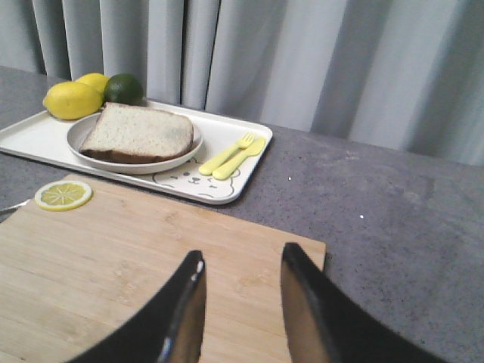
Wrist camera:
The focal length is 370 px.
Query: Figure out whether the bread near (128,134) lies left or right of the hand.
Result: left
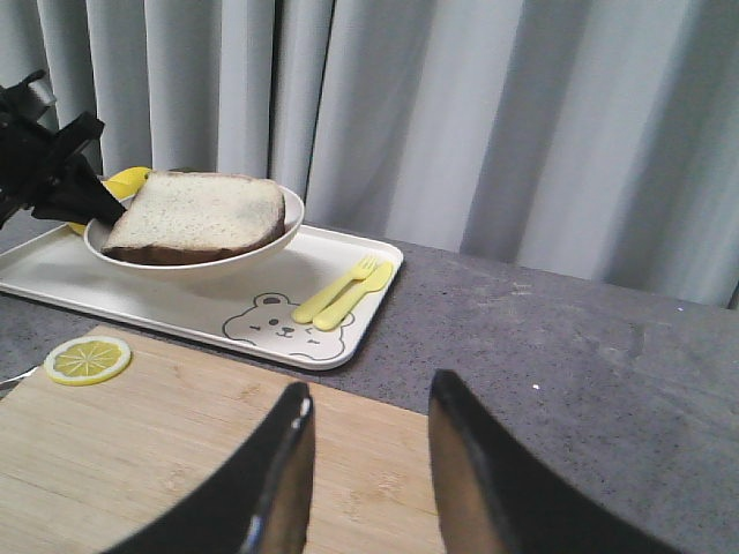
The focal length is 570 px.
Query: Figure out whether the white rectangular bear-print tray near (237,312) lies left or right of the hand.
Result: left
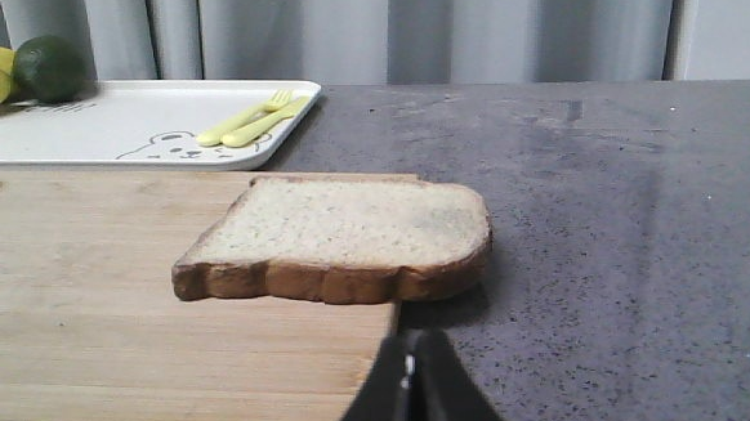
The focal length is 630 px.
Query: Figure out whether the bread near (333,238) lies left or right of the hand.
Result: left
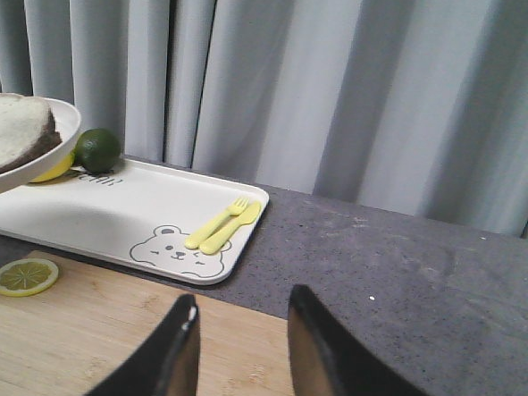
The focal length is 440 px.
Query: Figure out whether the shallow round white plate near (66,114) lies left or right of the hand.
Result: left
